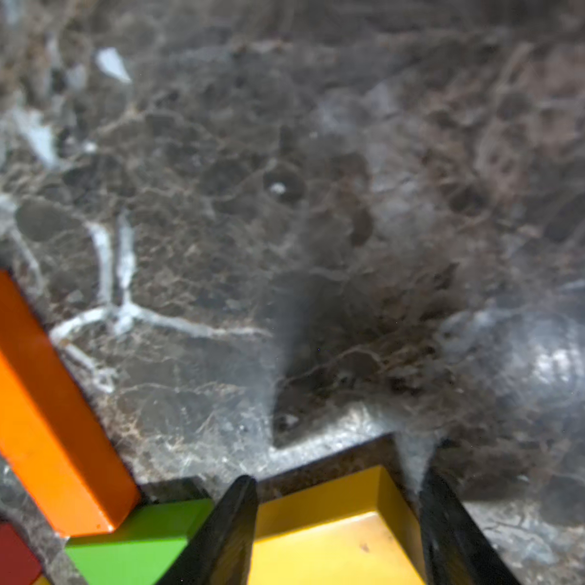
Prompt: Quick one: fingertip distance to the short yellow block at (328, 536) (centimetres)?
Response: 1.2 centimetres

